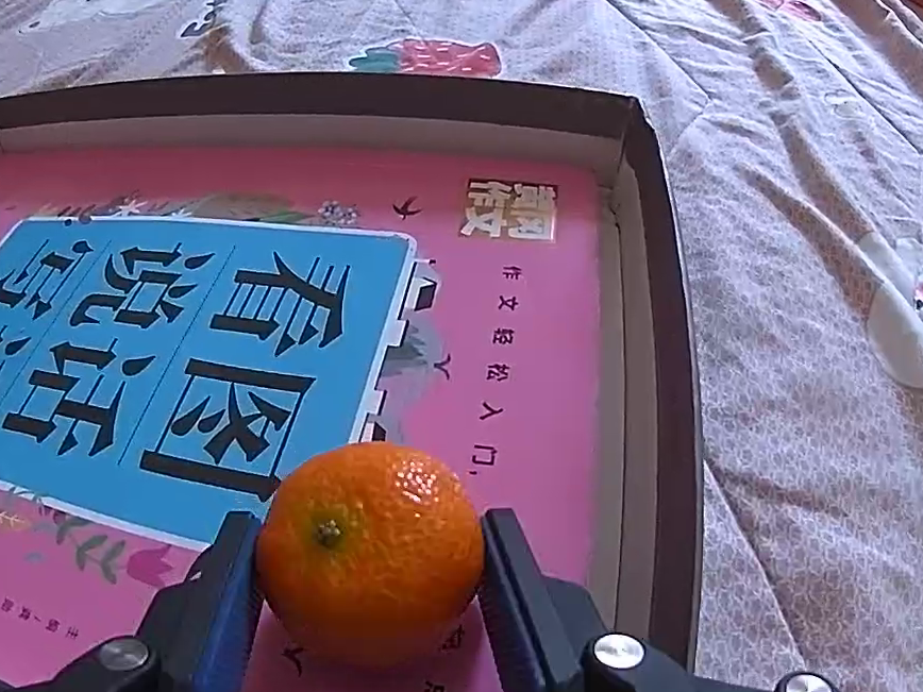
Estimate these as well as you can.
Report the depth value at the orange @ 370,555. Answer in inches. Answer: Approximately 3.8 inches.
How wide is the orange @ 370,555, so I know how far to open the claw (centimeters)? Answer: Approximately 3.6 centimeters.
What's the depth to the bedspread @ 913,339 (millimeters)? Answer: Approximately 153 millimeters.
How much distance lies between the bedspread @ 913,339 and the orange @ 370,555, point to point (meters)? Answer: Approximately 0.183 meters.
